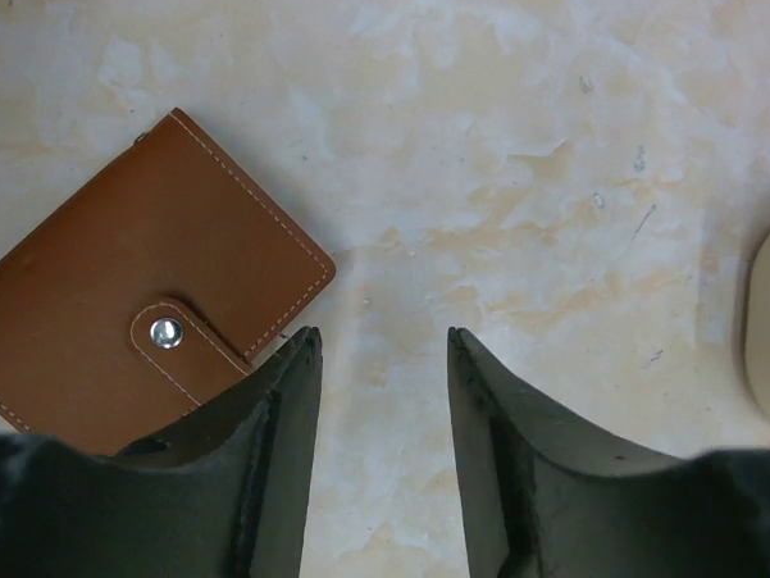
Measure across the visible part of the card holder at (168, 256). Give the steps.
Physical size ≈ 10.3 cm
Edge pixels: (12, 422), (259, 188)
Size in pixels = √((259 − 12)² + (422 − 188)²) = 340 px
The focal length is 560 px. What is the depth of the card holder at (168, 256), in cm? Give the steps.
Depth = focal length × physical size ÷ size in pixels = 560 × 10.3 ÷ 340 = 17.0 cm
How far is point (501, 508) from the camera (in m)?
0.08
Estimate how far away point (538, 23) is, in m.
0.22
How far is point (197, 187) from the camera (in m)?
0.17
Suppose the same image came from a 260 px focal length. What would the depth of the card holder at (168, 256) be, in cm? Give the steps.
Depth = focal length × physical size ÷ size in pixels = 260 × 10.3 ÷ 340 = 7.9 cm
